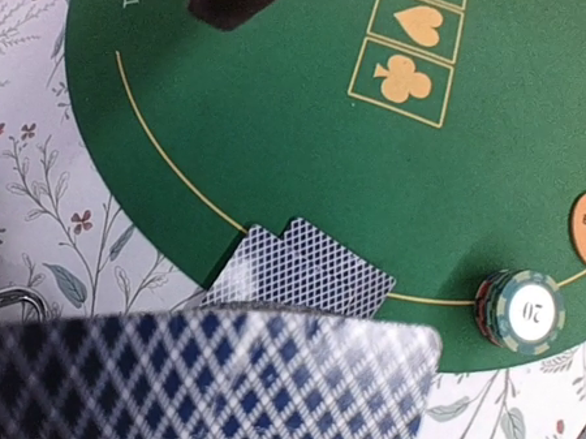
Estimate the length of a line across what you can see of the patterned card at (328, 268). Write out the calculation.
Physical size ~ 5.9 cm
Opposite edges: (283, 238), (380, 303)
Size in the image = sqrt((380 - 283)**2 + (303 - 238)**2) = 117 px
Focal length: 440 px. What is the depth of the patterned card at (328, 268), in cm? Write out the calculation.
Depth = focal length * physical size / size in the image = 440 * 5.9 / 117 = 22.2 cm
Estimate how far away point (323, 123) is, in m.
0.228
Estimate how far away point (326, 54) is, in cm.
23.1
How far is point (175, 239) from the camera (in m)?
0.231
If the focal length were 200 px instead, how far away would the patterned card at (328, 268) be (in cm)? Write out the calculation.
Depth = focal length * physical size / size in the image = 200 * 5.9 / 117 = 10.1 cm
